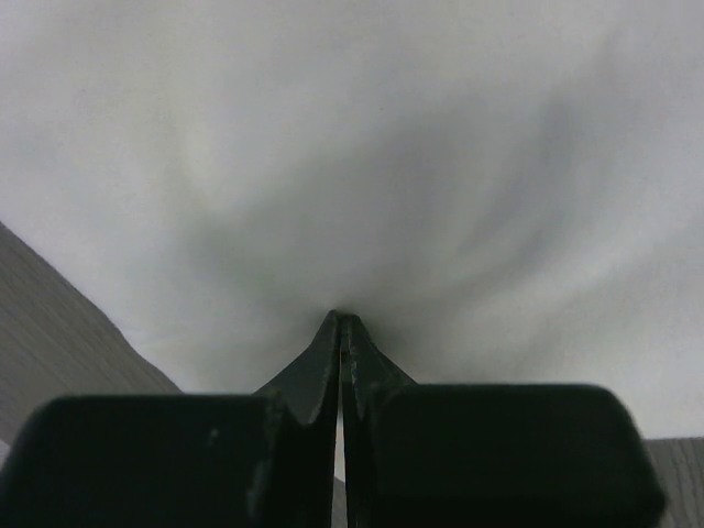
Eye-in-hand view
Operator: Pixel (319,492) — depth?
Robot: 6 cm
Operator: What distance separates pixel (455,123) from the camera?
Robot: 11 cm
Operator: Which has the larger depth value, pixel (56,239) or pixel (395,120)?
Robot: pixel (56,239)
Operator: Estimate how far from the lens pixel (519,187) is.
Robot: 11 cm
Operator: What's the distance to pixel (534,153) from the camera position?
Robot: 11 cm
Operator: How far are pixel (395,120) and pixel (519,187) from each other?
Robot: 4 cm
